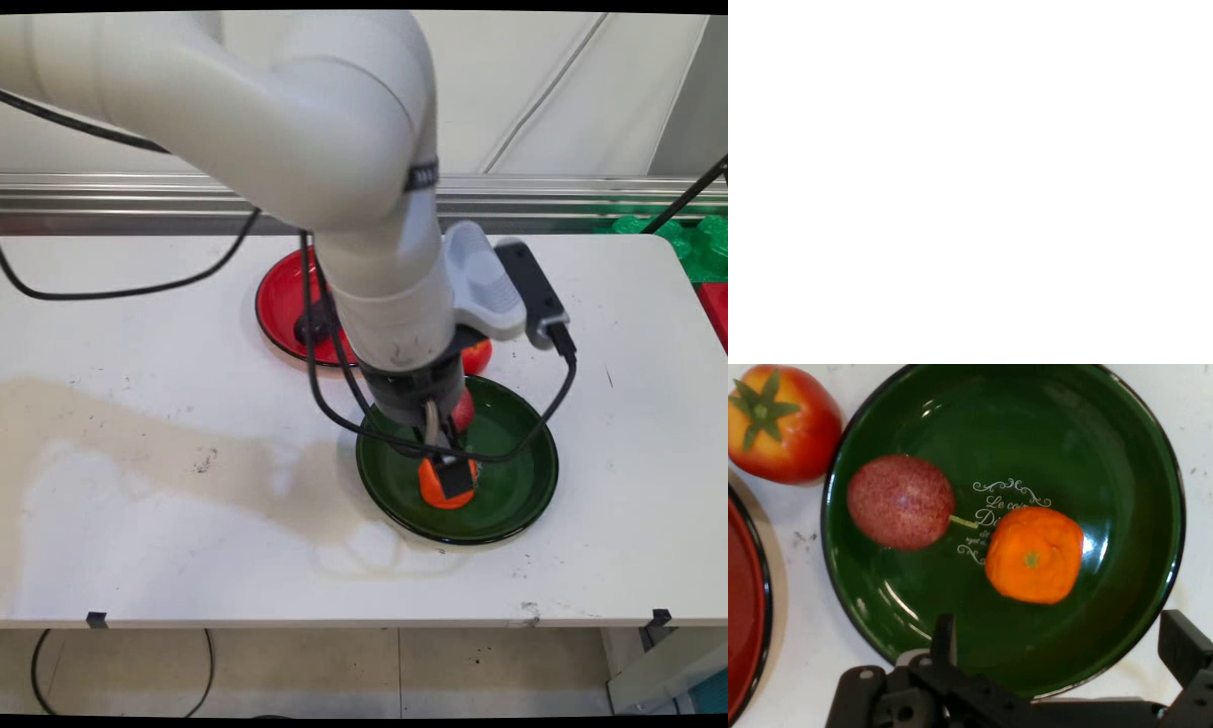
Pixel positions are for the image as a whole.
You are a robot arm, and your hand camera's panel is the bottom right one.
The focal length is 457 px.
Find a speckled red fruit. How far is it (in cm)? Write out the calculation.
Pixel: (900, 502)
Edge pixels: (848, 489), (952, 514)
Size in pixels = √((952 - 848)² + (514 - 489)²) = 107 px
Real size ≈ 6.4 cm
Depth = focal length · real size / size in pixels = 457 · 6.4 / 107 = 27.3 cm
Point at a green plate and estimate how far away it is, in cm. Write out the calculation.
Pixel: (1122, 463)
Edge pixels: (821, 531), (1185, 531)
Size in pixels = 1185 - 821 = 364 px
Real size ≈ 22.8 cm
Depth = focal length · real size / size in pixels = 457 · 22.8 / 364 = 28.6 cm
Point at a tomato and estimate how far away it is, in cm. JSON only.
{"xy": [779, 423], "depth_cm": 27.4}
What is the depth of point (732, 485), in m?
0.339
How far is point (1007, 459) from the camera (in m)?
0.314
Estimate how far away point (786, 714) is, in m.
0.340
